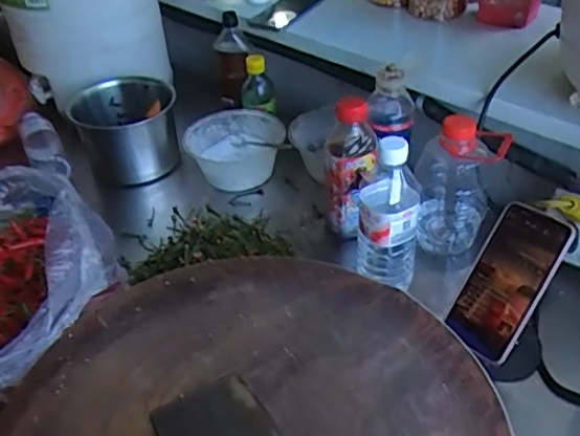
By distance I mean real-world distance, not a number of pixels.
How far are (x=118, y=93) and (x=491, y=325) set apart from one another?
73.5cm

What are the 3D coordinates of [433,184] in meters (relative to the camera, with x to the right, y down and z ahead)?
(0.207, -0.047, 0.867)

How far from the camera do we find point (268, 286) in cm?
70.0

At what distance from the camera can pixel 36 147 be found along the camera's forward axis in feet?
3.368

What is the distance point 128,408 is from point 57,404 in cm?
6.8

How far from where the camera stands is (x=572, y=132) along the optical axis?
2.590 feet

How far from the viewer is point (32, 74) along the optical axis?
1095mm

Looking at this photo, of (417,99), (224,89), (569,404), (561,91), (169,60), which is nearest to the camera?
(569,404)

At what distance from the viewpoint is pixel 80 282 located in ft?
2.199

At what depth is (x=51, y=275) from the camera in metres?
0.650

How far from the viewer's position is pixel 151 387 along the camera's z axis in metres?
0.599

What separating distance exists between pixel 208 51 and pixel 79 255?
641 millimetres

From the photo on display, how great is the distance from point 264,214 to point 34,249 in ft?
1.091

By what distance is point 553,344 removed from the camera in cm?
81.0

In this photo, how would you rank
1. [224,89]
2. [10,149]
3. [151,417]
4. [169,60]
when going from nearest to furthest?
[151,417] < [10,149] < [224,89] < [169,60]

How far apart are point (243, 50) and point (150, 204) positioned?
376mm

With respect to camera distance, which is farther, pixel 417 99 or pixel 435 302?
pixel 417 99

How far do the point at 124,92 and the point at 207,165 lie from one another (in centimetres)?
23.3

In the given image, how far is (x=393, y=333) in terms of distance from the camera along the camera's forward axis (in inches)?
25.10

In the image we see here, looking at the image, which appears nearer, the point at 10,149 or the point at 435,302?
the point at 435,302

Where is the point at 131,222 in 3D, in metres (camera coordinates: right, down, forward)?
(-0.244, 0.007, 0.928)

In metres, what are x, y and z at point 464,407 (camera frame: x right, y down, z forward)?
(0.162, 0.176, 0.561)

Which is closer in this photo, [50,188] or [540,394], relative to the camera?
[540,394]
